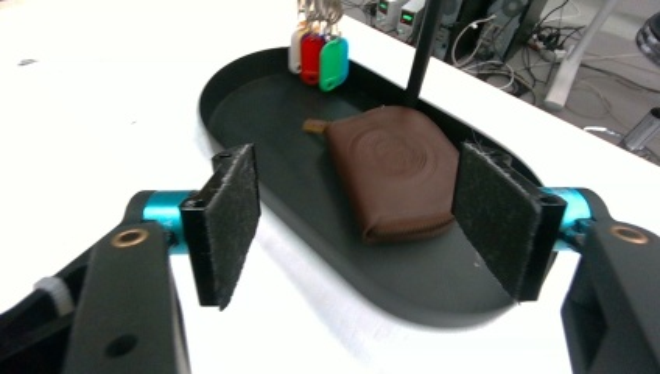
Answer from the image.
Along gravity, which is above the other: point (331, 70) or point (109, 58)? Point (331, 70) is higher.
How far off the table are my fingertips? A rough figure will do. I'd estimate 11 cm.
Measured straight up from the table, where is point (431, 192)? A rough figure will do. Its height is 3 cm.
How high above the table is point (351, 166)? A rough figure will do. It's 3 cm up.
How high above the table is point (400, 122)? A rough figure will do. It's 3 cm up.
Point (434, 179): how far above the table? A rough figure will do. It's 3 cm up.
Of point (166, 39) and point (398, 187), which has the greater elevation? It's point (398, 187).
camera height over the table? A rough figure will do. It's 20 cm up.
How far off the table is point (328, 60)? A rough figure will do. Its height is 4 cm.
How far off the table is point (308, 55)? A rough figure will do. Its height is 4 cm.
